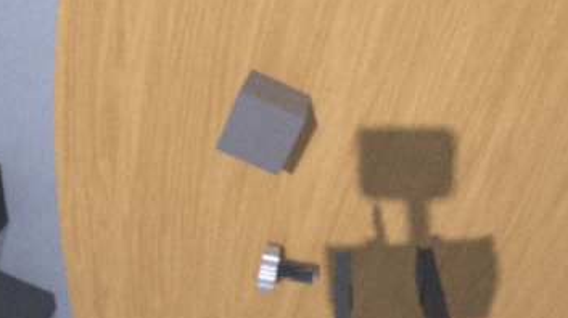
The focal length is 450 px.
### to get to the bolt, which way does the gripper go and how far on each axis
It needs 5.6 cm to the left, 14.9 cm down and 15.2 cm forward.

### In gripper-forward terms, how far away is the cube from the tips?
The cube is 13.5 cm ahead.

### How much space is there between your fingertips and pixel (284, 95)?
Distance is 16.5 cm.

### To get my fingers lined up with the cube, which way and how far do I move sideways?
About 5.9 cm to the left.

